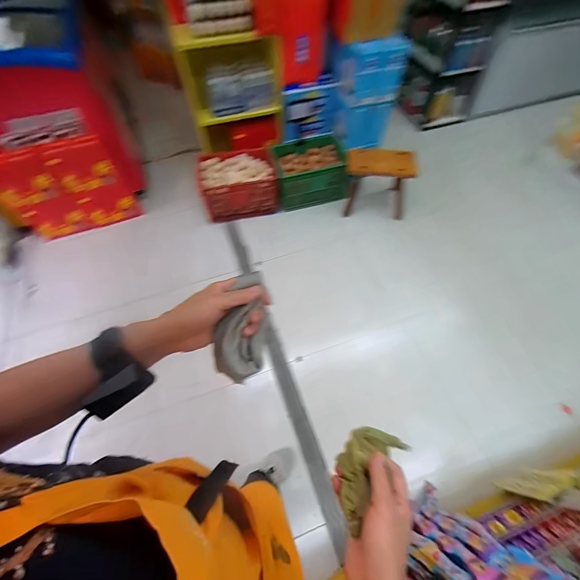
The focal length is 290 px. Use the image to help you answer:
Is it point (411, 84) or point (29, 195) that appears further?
point (411, 84)

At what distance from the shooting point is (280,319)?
1669 millimetres

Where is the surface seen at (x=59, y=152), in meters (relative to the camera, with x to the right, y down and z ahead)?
(-1.187, -0.712, 1.506)

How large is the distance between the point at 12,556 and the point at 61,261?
199.1 cm

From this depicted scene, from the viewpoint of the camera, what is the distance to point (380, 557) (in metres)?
0.278

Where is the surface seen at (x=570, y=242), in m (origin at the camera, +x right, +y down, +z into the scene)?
(1.796, -0.308, 1.871)

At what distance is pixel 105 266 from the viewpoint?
70.98 inches

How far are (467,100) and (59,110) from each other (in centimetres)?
258.0

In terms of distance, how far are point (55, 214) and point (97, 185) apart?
0.294 metres

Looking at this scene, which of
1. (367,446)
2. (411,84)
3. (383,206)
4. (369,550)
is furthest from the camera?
(411,84)

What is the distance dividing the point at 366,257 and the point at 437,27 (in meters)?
1.562

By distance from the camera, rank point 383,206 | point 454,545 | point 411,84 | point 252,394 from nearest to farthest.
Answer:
point 454,545
point 252,394
point 383,206
point 411,84

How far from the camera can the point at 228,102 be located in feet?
4.999

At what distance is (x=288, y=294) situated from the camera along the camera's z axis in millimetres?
1736

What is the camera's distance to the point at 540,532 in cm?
74.4

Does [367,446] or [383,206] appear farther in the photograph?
[383,206]

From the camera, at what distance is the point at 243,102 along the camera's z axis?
5.095 feet

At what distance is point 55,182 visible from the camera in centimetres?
153.0

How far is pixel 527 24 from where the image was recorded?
1.804 metres

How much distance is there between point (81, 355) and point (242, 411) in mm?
1057

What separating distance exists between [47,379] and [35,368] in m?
0.018

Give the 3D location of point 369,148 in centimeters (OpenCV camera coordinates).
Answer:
(48.5, -86.3, 177.7)

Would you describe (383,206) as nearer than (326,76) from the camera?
No
